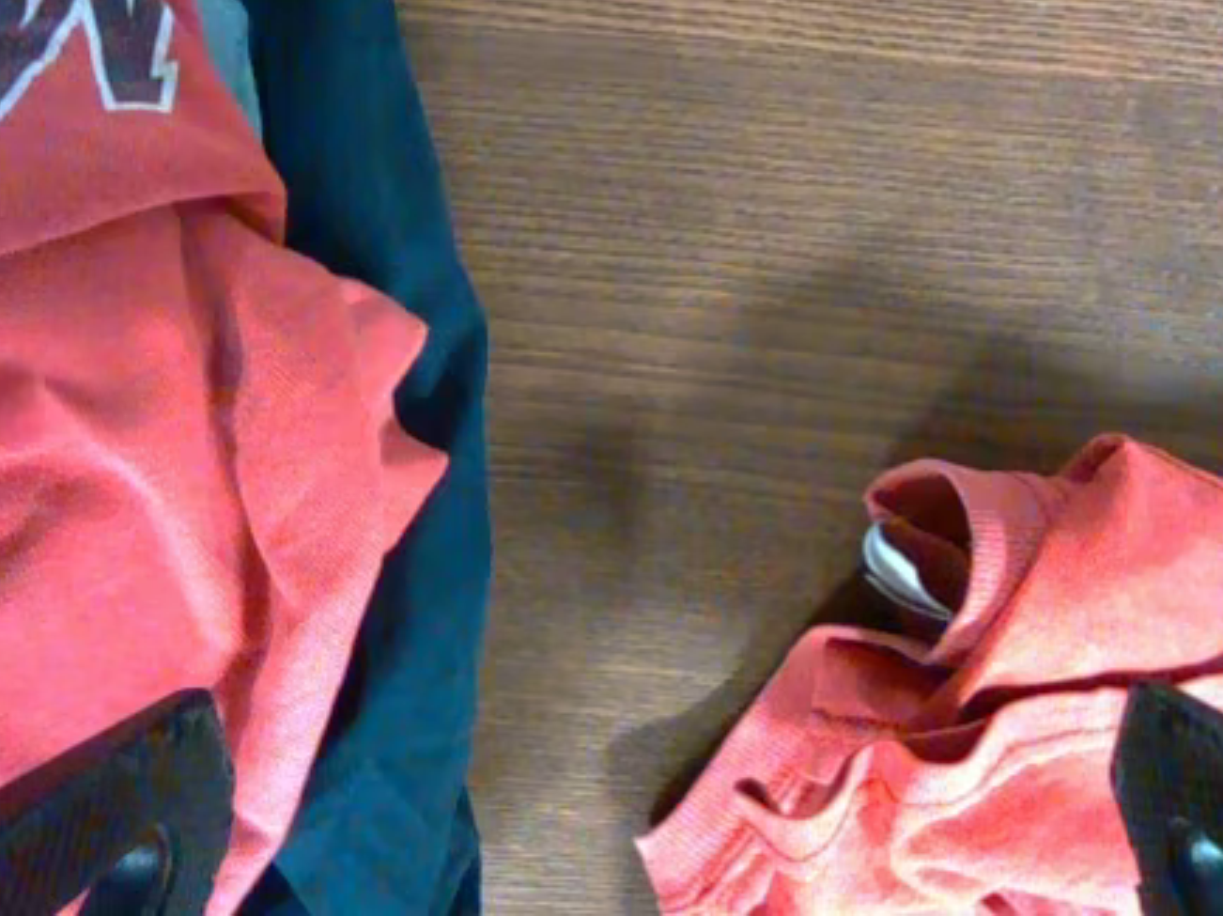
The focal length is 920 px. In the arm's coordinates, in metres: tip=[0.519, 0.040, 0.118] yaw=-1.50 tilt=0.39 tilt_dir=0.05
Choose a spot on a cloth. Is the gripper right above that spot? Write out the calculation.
Cloth: at (810, 807)
Where the gripper would land: (671, 518)
Gap right in the picture ≈ 0.032 m
Gap up in the picture ≈ -0.063 m
Picture right, in the arm's axes = (cos(yaw), sin(yaw)) = (cos(-1.50), sin(-1.50)) = (0.071, -0.997)
Picture up, in the arm's axes = (-sin(yaw), cos(yaw)) = (0.997, 0.071)
Move = gap right × picture right + gap up × picture up = 0.032 × (0.071, -0.997) + (-0.063) × (0.997, 0.071) = (-0.061, -0.036) m
Target = tip + move = (0.519, 0.040) + (-0.061, -0.036) = (0.458, 0.004) m
Distance to move = √((-0.061)² + (-0.036)²) = 0.071 m
Lined up (within 0.02 m)? 0.071 ≥ 0.02, so no
